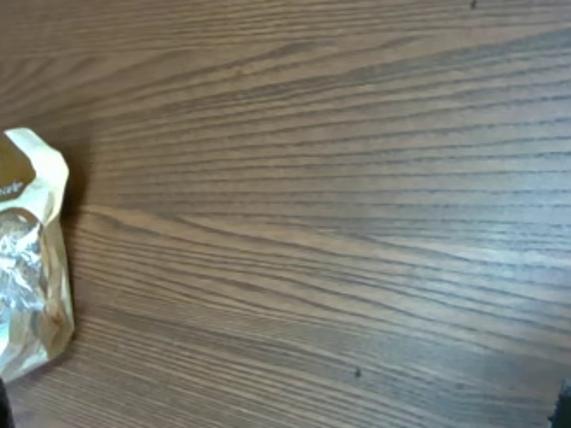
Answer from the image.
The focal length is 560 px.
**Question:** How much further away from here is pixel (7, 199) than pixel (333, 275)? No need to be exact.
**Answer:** about 8 centimetres

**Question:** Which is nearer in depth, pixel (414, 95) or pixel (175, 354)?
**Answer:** pixel (414, 95)

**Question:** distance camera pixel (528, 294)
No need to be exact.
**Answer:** about 29 centimetres

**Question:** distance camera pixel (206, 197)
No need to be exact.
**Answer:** about 38 centimetres

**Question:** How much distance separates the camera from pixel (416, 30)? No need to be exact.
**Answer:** about 33 centimetres

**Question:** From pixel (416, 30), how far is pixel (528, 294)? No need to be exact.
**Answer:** about 16 centimetres

